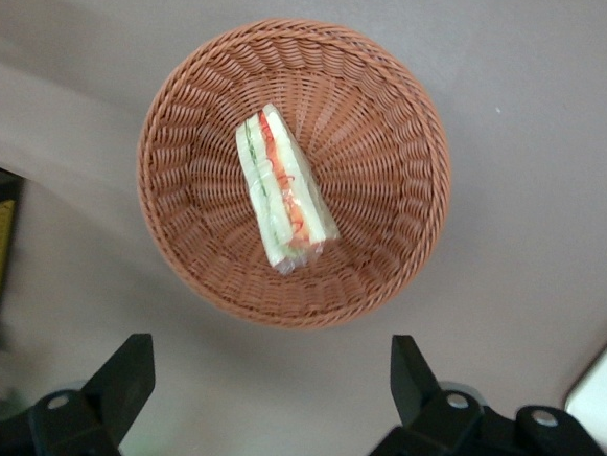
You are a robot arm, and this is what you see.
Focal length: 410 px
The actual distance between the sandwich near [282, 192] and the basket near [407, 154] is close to 0.14 metres.
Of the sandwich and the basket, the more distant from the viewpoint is the basket.
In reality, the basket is 0.29 metres wide.
